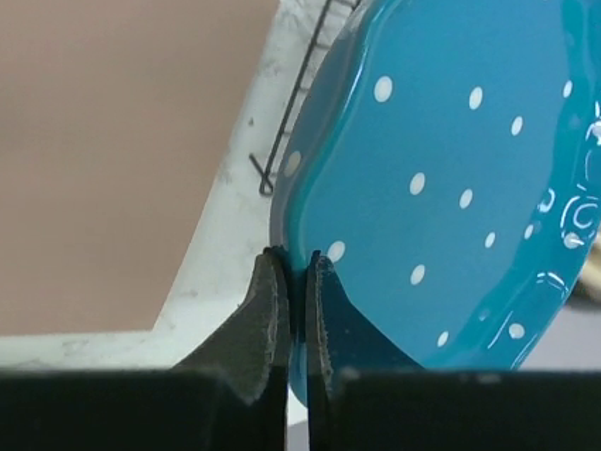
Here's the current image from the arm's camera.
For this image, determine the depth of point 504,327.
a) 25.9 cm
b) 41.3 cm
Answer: a) 25.9 cm
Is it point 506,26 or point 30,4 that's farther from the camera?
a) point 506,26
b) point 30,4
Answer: b) point 30,4
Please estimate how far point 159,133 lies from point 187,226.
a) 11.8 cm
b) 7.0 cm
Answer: b) 7.0 cm
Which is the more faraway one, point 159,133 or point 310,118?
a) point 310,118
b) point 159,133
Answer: b) point 159,133
